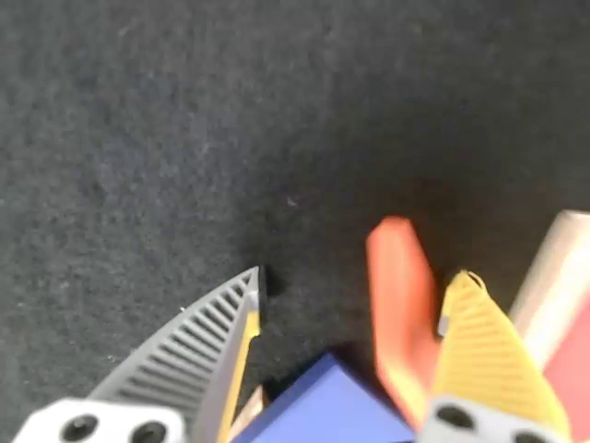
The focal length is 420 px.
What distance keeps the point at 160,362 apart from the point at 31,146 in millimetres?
58

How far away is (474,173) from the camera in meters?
0.10

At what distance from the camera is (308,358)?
0.428 ft

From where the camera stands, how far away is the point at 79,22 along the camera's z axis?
0.09 meters

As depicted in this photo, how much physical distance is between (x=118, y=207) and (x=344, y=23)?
0.07 m

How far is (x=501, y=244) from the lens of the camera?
0.11 meters

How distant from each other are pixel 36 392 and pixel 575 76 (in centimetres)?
17.7

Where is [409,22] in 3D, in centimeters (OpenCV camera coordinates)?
(2.4, -4.1, 8.6)

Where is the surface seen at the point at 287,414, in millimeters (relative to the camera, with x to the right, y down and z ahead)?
(-2, 58, 126)

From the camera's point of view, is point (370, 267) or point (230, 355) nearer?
point (230, 355)

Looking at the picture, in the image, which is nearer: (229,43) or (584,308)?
(229,43)

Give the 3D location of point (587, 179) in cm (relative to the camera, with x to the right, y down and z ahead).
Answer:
(7.3, -1.0, 10.3)

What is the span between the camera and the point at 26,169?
0.328ft

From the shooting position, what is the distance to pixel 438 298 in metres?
0.12

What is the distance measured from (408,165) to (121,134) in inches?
2.68

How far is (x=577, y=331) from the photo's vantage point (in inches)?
4.89

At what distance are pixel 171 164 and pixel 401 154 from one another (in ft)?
0.18

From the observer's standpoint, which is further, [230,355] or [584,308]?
[584,308]

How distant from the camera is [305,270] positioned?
0.12 meters

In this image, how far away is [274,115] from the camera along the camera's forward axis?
0.311 ft
